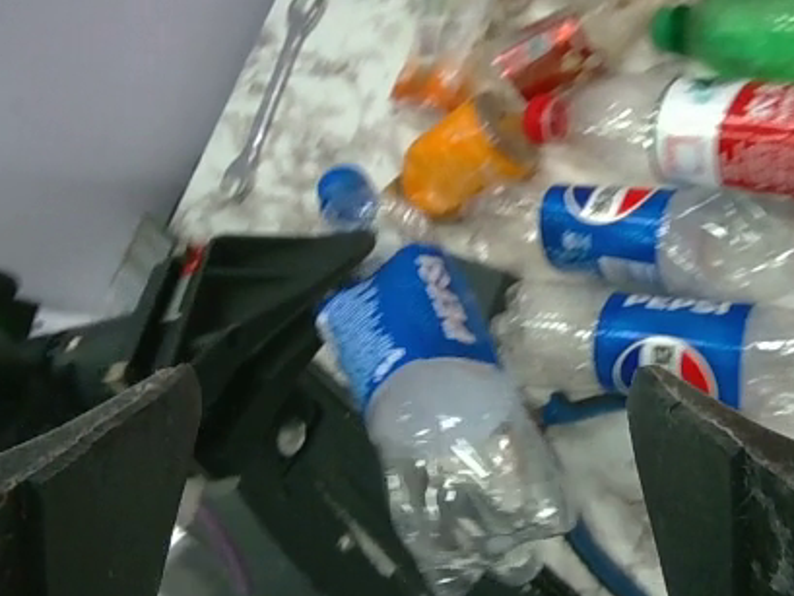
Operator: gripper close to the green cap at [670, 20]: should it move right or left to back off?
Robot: Left
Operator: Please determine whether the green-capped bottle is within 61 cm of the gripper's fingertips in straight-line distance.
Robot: Yep
